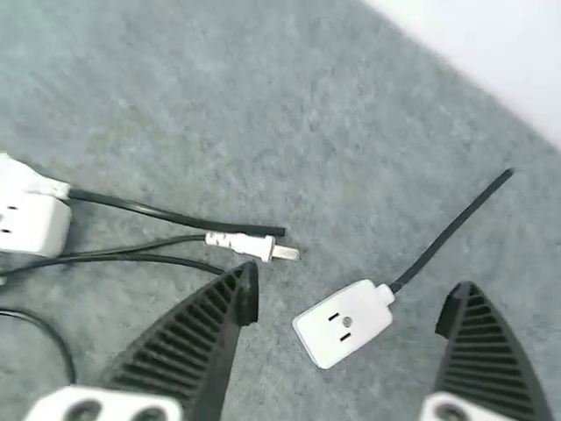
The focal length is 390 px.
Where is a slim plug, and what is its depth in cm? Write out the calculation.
Pixel: (250, 246)
Opposite edges: (209, 244), (298, 250)
Span in the image = sqrt((298 - 209)^2 + (250 - 244)^2) = 89 px
Real span ≈ 5.4 cm
Depth = focal length * real span / span in the image = 390 * 5.4 / 89 = 23.7 cm
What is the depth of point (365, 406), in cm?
22.3
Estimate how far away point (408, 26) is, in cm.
28.8
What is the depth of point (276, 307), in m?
0.229
